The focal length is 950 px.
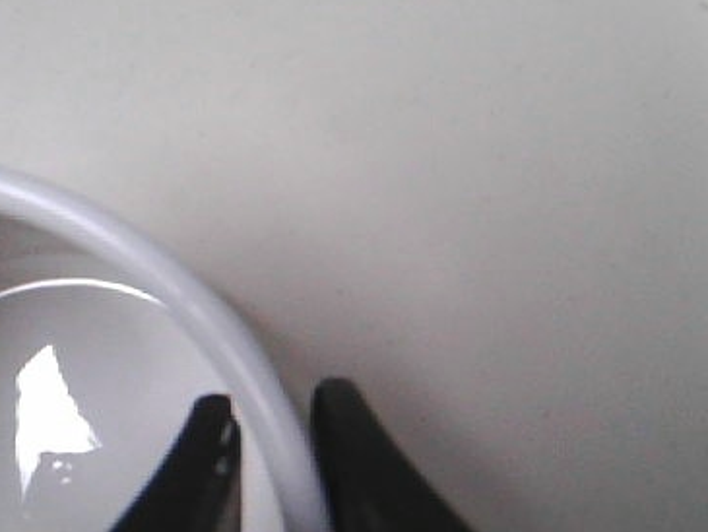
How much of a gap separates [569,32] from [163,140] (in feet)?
0.282

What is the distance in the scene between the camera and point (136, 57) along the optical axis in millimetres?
191

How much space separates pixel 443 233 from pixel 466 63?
36 millimetres

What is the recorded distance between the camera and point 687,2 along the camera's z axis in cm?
20.1

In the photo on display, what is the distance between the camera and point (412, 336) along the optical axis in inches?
7.52

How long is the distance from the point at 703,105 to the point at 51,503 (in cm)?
14.8

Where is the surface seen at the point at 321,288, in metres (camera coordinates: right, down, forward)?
(-0.007, 0.004, 0.190)

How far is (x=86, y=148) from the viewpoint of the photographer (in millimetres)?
188

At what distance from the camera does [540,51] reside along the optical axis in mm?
198

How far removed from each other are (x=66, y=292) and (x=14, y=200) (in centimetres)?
7.0

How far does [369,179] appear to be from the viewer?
0.193 meters

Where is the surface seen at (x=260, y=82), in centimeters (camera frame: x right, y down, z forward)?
(-1.9, -3.7, 19.3)

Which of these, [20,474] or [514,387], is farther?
[514,387]

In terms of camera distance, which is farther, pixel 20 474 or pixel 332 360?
pixel 332 360

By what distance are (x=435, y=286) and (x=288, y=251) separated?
0.030 m

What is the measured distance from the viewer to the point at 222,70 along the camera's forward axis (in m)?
0.192

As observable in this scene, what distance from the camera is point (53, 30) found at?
0.189 m

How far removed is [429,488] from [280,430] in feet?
0.049

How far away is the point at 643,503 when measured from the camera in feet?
0.632

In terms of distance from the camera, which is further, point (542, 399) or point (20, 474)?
point (542, 399)

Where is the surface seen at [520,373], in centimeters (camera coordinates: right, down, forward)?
(3.2, 2.1, 19.3)
